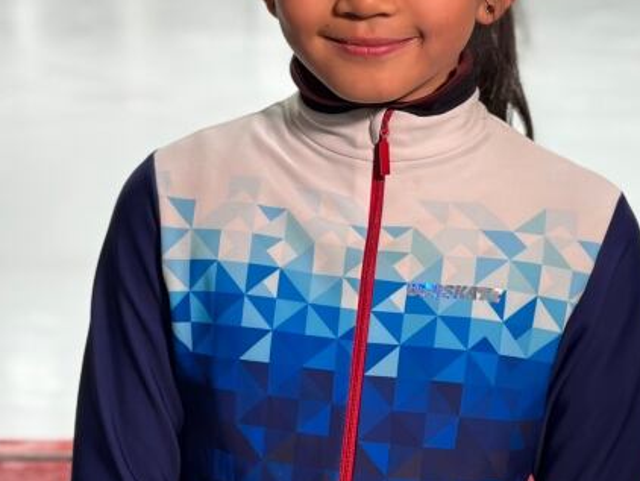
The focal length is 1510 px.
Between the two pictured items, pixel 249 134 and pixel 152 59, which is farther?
pixel 152 59

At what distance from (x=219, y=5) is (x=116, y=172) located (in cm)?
271

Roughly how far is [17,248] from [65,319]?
0.45 meters

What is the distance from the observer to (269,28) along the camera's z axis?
567 cm

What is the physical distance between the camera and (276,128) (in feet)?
3.05

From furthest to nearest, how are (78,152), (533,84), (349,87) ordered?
(533,84), (78,152), (349,87)

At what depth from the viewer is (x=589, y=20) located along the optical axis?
5.77m

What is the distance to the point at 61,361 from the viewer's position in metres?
2.36

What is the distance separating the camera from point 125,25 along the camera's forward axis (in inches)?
222

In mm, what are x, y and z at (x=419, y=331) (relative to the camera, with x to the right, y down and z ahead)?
(59, 54, 898)

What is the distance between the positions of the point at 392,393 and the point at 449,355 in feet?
0.13

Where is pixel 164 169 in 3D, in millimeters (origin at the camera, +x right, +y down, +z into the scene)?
(-95, -44, 923)

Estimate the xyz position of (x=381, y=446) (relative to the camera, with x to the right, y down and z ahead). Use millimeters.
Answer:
(36, 122, 899)

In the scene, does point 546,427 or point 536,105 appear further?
point 536,105

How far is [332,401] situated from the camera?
0.89m

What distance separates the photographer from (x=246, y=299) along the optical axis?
35.6 inches

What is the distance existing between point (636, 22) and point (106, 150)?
272 cm

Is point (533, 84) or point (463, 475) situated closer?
point (463, 475)

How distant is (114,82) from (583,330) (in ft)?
12.4

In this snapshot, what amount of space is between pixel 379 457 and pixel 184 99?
3.58 meters

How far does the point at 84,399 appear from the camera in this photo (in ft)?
2.99

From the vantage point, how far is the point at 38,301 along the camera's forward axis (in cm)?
266

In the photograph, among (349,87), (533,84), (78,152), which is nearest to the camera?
(349,87)
